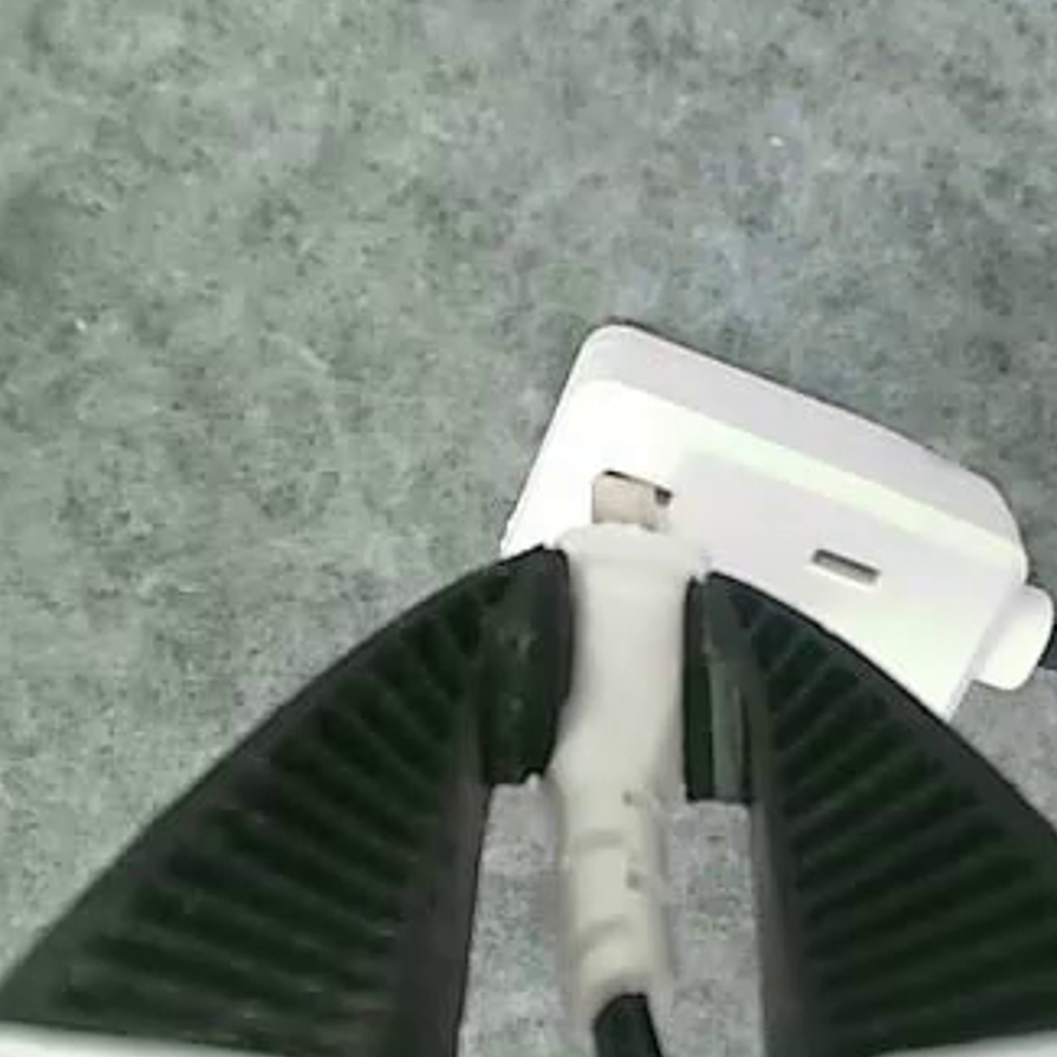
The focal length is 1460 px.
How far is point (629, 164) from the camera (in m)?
0.143
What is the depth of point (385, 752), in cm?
10.1
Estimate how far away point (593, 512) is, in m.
0.144
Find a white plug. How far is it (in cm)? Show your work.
Position in the image: (804, 499)
Edge pixels: (549, 433), (1052, 620)
Apparent span = √((1052 − 549)² + (620 − 433)²) = 537 px
Real span ≈ 5.4 cm
Distance from the camera = focal length × real span ÷ apparent span = 1460 × 5.4 ÷ 537 = 14.7 cm
